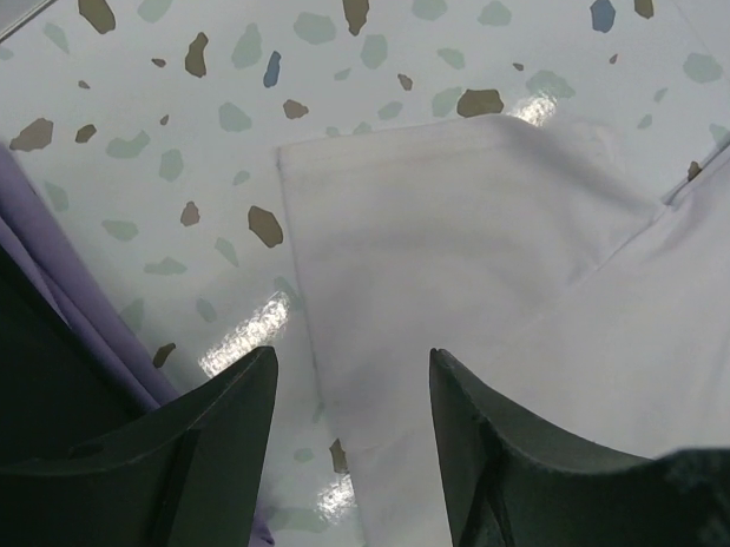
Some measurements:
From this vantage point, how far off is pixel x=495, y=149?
8.2in
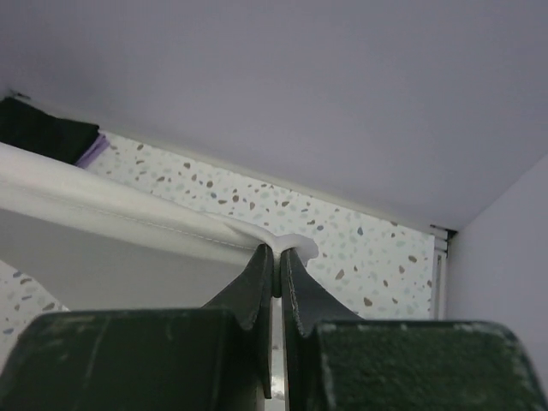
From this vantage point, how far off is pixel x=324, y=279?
26.6in
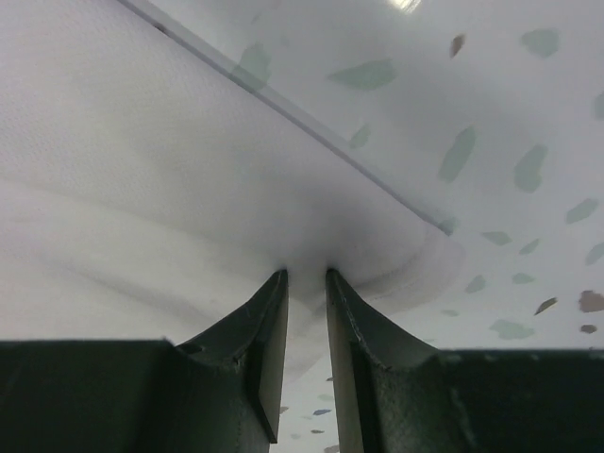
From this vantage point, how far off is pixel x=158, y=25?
3.6in
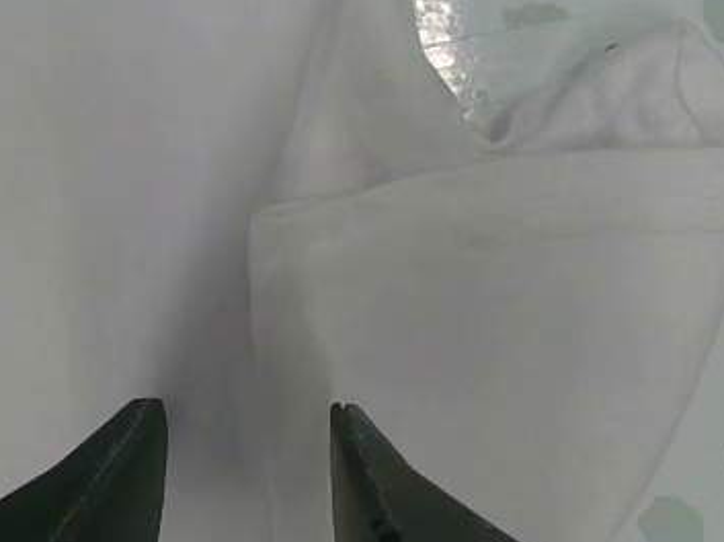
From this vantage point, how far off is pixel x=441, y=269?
6.8in
